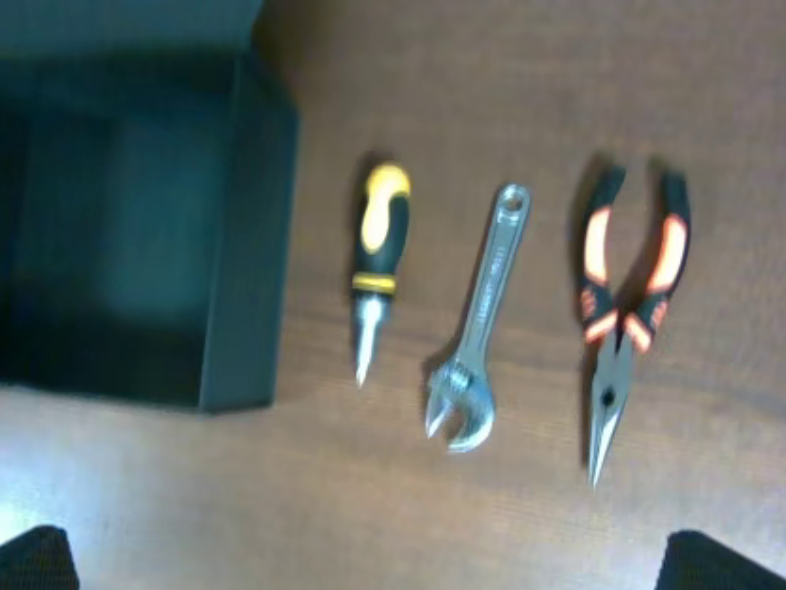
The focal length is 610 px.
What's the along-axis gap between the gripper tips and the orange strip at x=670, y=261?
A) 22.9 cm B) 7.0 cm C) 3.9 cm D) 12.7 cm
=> A) 22.9 cm
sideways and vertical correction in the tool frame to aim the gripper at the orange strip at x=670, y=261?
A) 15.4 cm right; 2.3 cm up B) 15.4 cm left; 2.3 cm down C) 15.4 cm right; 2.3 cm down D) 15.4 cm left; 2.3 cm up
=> C) 15.4 cm right; 2.3 cm down
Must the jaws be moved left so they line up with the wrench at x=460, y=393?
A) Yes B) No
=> B) No
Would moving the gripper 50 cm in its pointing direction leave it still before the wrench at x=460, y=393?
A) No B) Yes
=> A) No
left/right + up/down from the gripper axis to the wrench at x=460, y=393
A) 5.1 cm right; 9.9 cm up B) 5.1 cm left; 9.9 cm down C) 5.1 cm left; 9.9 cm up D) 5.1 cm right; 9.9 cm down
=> D) 5.1 cm right; 9.9 cm down
